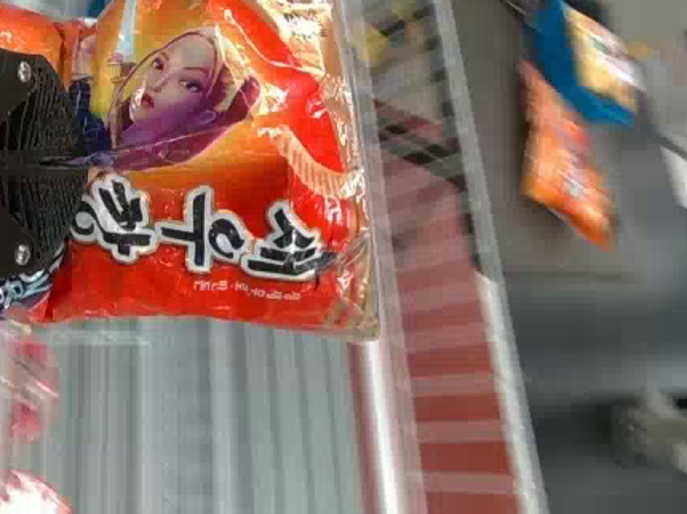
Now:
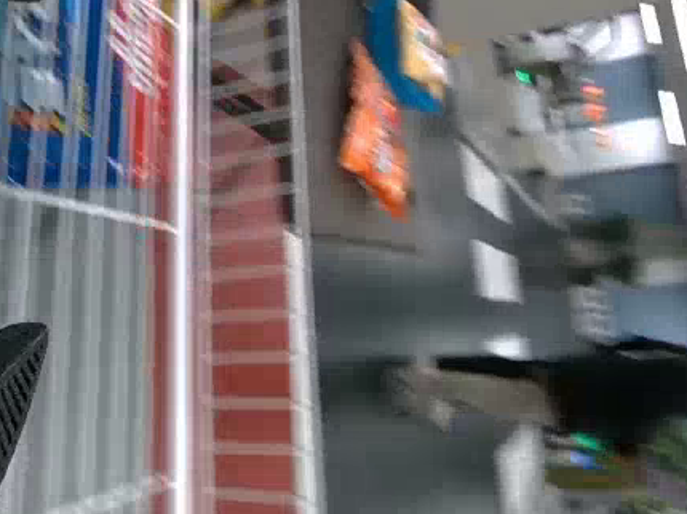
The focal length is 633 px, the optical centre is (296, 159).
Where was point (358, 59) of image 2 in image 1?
[531, 82]
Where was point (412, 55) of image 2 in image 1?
[592, 66]
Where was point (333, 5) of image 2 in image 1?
[494, 30]
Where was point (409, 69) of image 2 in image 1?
[591, 82]
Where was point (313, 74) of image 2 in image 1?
[484, 105]
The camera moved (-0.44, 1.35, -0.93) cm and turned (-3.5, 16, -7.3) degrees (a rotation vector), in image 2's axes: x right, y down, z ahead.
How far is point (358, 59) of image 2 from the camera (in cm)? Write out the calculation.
Match in image 1: (531, 82)
Lens distortion: small
Without the rotation = (531, 82) rotated by (3.5, -16, 7.3) degrees = (355, 66)
Shift in y = 66 − 59 = 7 px, too small to triangulate
Depth by eye ≈ 129.5 cm
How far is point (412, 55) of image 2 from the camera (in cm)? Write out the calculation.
Match in image 1: (592, 66)
Lens distortion: small
Without the rotation = (592, 66) rotated by (3.5, -16, 7.3) degrees = (410, 61)
Shift in y = 61 − 55 = 6 px, too small to triangulate
Depth by eye ≈ 143.2 cm
